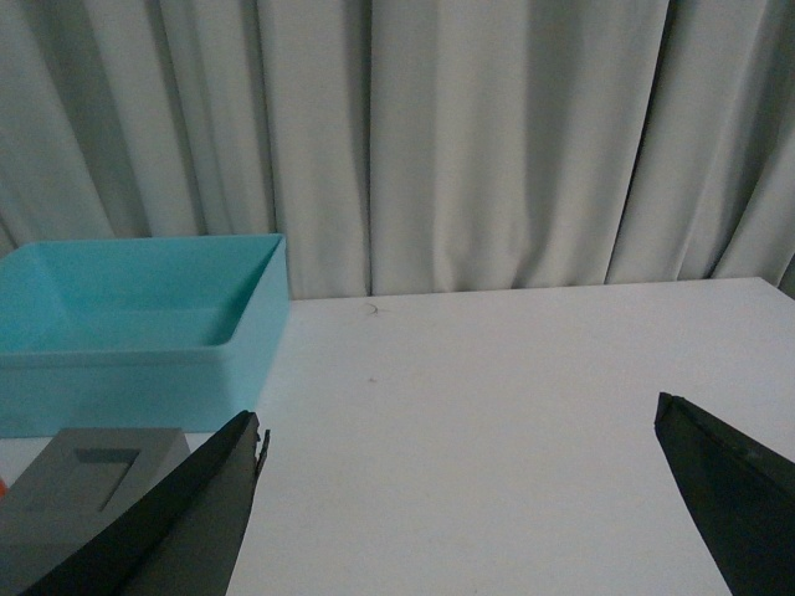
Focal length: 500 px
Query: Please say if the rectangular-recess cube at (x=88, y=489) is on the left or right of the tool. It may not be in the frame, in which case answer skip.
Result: left
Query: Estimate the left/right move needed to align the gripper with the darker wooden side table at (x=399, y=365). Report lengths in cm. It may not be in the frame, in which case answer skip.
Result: skip
